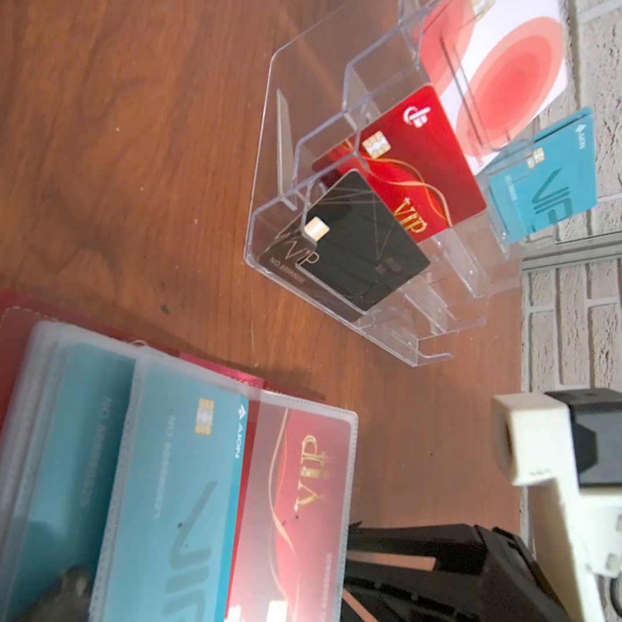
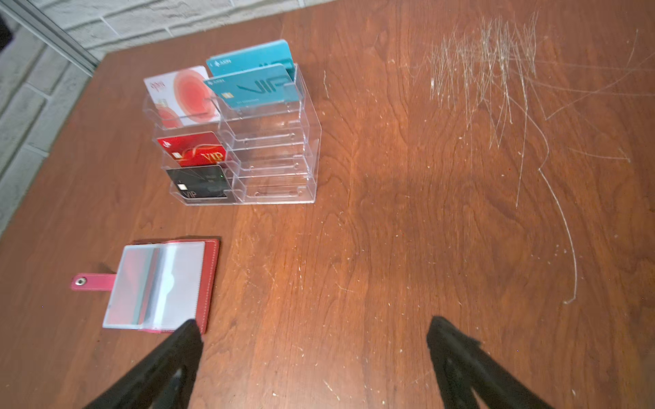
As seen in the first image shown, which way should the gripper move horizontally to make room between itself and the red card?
left
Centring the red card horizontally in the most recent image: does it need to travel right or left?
right
